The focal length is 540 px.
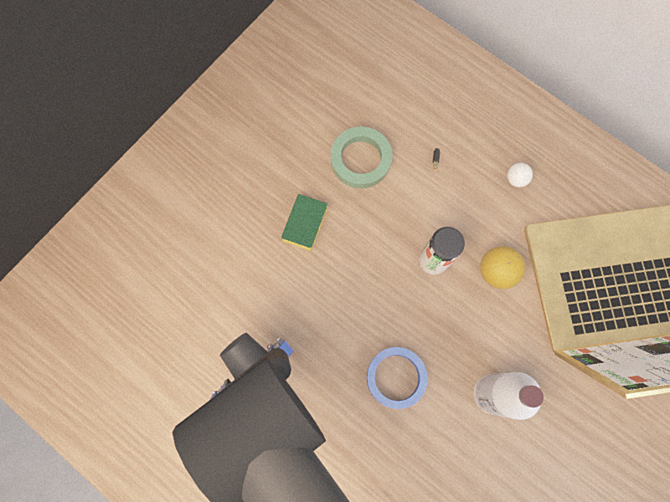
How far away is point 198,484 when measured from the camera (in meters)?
0.470

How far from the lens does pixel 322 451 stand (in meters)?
0.908

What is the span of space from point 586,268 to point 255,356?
60.9 centimetres

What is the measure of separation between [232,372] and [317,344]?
0.217 meters

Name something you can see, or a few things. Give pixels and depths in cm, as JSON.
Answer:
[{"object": "can", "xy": [441, 250], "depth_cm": 85.3}, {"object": "bottle", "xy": [508, 395], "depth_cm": 78.2}, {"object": "ball", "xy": [519, 175], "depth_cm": 98.1}]

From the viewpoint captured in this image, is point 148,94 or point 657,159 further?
point 657,159

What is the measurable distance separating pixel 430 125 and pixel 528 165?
19.7 centimetres

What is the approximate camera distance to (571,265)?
97.2 cm

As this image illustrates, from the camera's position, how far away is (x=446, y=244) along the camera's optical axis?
85.5cm

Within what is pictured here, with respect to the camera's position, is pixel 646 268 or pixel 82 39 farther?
pixel 646 268

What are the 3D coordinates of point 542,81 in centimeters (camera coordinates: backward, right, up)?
(-130.5, 49.7, 40.7)

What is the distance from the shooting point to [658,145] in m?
1.220

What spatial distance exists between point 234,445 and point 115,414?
1.759 ft

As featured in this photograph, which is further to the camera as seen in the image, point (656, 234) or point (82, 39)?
point (656, 234)

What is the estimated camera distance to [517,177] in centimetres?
98.4

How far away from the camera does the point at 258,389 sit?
0.496m

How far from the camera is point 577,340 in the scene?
94.1 cm

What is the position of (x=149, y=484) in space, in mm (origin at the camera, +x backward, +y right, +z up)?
(-895, -305, -383)
